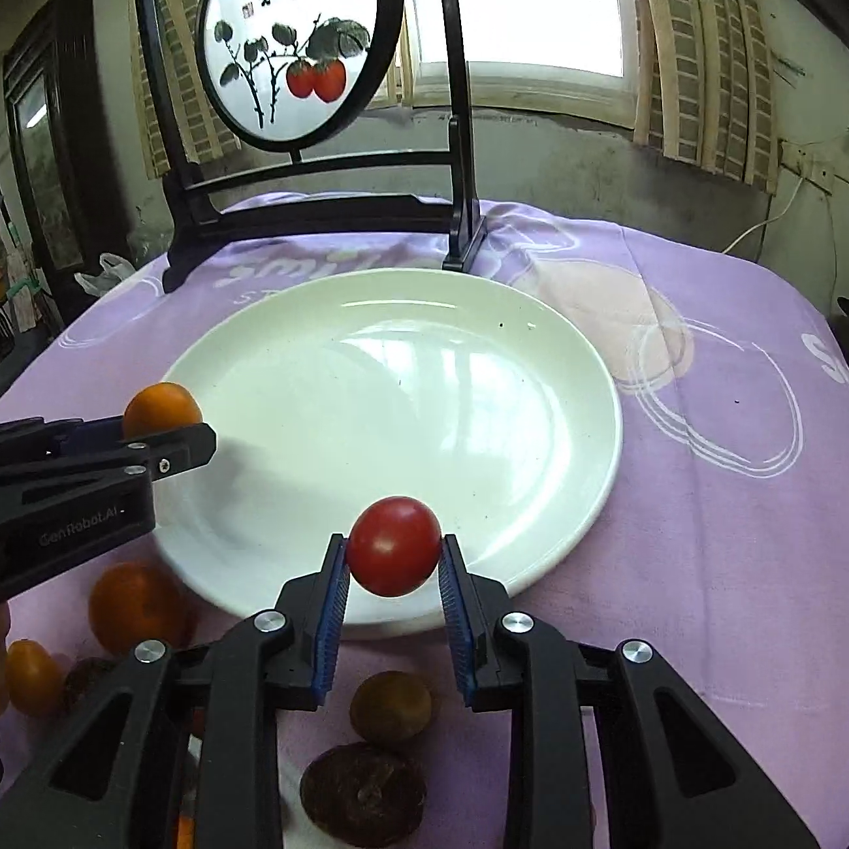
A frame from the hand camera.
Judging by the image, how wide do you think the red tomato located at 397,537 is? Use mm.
25 mm
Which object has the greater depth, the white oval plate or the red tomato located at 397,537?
the white oval plate
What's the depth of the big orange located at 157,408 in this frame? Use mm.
153 mm
